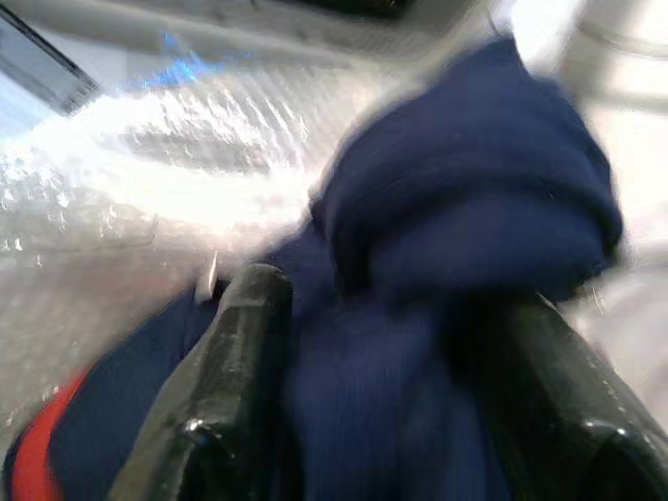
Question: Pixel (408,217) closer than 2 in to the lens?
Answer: No

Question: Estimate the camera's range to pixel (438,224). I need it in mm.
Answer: Approx. 76 mm

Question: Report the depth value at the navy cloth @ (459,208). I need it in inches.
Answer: Approx. 2.9 in

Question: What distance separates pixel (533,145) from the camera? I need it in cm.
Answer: Approx. 7.7 cm

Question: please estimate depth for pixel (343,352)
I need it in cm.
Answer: Approx. 7.6 cm

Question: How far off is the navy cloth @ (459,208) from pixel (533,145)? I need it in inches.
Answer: Approx. 0.7 in

